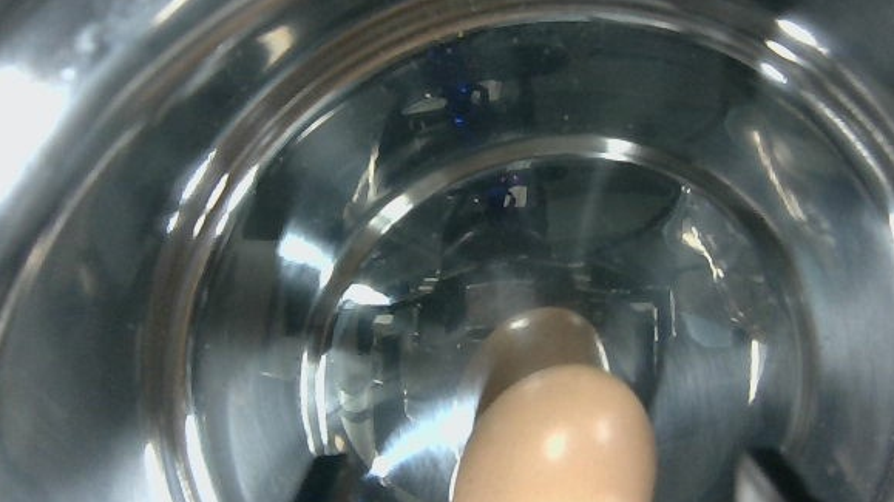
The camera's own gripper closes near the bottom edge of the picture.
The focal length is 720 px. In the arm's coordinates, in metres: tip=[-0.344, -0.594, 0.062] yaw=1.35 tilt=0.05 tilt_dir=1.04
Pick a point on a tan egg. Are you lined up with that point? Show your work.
Tan egg: at (551, 488)
Going straight down, the gripper lands at: (541, 478)
Error right in the picture ≈ 0.001 m
Error up in the picture ≈ 0.004 m
Picture right, in the arm's axes = (cos(yaw), sin(yaw)) = (cos(1.35), sin(1.35)) = (0.219, 0.976)
Picture up, in the arm's axes = (-sin(yaw), cos(yaw)) = (-0.976, 0.219)
Move = error right * picture right + error up * picture up = 0.001 * (0.219, 0.976) + 0.004 * (-0.976, 0.219) = (-0.004, 0.002) m
New position = tip + move = (-0.344, -0.594) + (-0.004, 0.002) = (-0.348, -0.592) m
Length of the move = sqrt((-0.004)^2 + 0.002^2) = 0.004 m
Lined up (within 0.02 m)? 0.004 < 0.02, so yes
